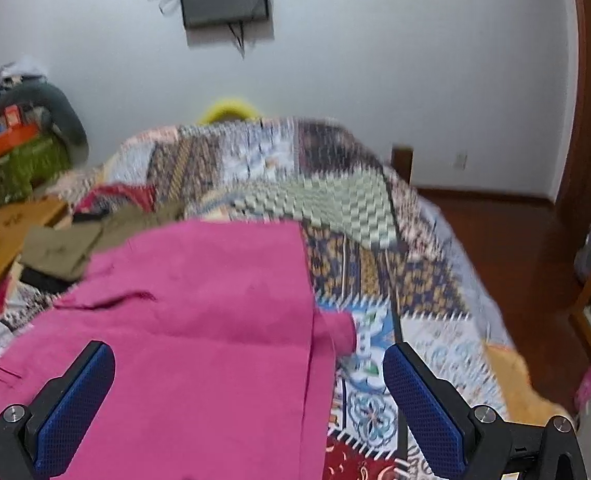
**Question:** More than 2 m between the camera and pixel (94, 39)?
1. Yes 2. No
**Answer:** 2

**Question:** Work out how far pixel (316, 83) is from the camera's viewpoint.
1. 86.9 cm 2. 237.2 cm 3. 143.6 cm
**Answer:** 3

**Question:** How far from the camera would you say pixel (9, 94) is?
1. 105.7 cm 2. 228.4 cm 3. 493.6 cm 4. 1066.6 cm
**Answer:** 1

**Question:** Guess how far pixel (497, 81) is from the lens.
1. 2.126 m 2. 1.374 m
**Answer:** 2

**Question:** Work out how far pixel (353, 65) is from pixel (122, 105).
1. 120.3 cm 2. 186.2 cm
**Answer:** 1

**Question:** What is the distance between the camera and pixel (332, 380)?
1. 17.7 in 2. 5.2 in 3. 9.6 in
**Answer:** 3

